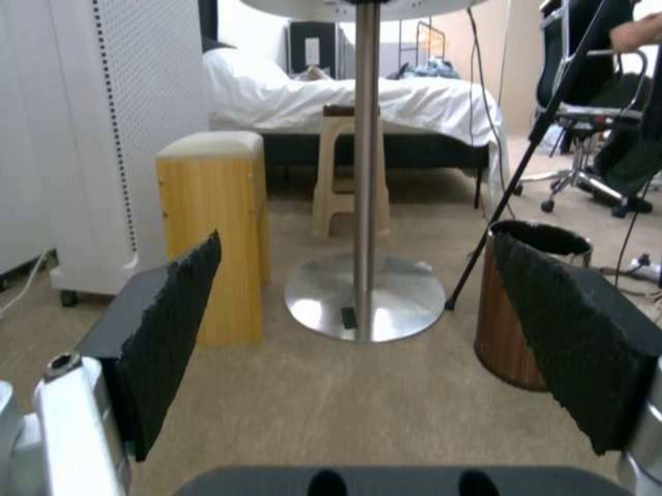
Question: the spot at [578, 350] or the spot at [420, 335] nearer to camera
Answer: the spot at [578, 350]

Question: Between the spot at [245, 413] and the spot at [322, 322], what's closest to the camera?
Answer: the spot at [245, 413]

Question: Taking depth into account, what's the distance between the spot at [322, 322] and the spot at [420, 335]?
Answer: 29.0 cm

